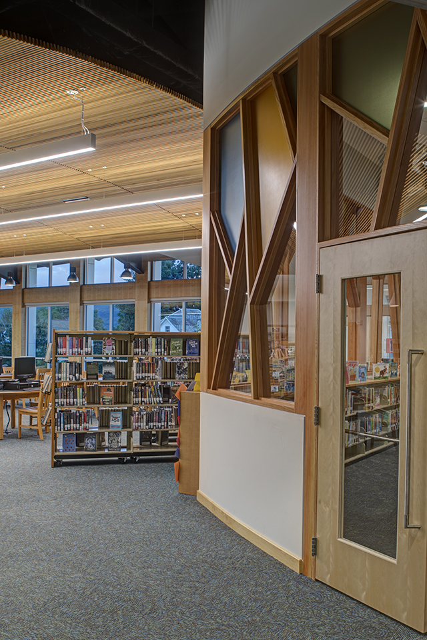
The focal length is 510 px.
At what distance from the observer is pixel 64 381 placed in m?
7.51

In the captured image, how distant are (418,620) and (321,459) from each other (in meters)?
1.14

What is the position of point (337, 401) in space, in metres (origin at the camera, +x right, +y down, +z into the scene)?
(0.90, 0.59, 3.69)

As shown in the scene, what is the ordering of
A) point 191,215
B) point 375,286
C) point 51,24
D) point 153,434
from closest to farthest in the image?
1. point 375,286
2. point 51,24
3. point 153,434
4. point 191,215

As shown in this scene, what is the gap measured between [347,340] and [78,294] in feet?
48.6

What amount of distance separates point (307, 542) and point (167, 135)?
6182 millimetres

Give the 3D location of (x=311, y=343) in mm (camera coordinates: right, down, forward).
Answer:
(761, 183, 3924)

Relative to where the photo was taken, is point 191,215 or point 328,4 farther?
point 191,215

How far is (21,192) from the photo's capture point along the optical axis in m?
10.4

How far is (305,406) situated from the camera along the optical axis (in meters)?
3.93

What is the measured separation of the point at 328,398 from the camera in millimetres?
3750

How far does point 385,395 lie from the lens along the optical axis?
3369mm

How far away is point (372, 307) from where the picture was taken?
3.46m

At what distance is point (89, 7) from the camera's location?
5711 millimetres

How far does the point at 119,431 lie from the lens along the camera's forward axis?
295 inches

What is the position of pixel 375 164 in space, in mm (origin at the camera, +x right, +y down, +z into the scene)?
(1122, -1076, 3506)

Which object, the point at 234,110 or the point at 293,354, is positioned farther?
the point at 234,110

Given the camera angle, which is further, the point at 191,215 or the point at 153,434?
the point at 191,215

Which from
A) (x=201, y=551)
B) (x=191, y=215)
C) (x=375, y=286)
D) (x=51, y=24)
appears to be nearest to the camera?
(x=375, y=286)

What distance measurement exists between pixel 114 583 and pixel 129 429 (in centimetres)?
392

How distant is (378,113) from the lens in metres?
3.52

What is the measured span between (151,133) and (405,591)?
6.78 m

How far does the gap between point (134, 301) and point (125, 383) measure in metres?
8.89
